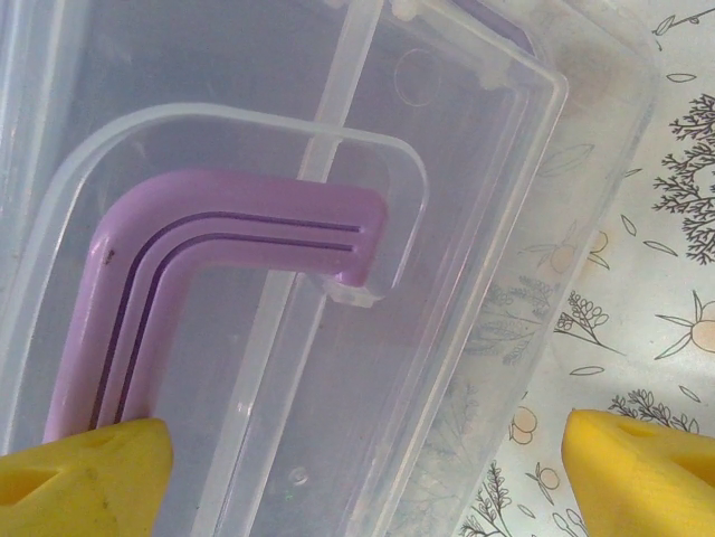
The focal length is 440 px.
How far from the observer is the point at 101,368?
84 millimetres

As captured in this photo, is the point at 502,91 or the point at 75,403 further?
the point at 502,91

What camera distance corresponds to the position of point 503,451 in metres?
0.162

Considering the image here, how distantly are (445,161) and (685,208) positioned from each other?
8.0 centimetres

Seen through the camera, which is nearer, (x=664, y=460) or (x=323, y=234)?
(x=664, y=460)

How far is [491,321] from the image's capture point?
172 millimetres

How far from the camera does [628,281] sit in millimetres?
139

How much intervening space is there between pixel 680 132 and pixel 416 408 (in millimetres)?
140

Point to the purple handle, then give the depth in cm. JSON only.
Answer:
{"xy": [223, 236], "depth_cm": 8.9}

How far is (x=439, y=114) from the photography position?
6.45 inches

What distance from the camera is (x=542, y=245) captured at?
0.161m

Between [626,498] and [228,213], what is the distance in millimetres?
88

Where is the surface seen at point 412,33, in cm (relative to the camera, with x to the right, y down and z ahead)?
(1.8, -8.1, 14.9)

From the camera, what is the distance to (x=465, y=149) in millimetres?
171

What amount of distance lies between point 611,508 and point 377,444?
0.420 ft

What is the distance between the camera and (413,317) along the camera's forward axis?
0.600 ft

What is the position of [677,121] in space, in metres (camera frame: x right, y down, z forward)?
(0.098, -0.046, 0.134)
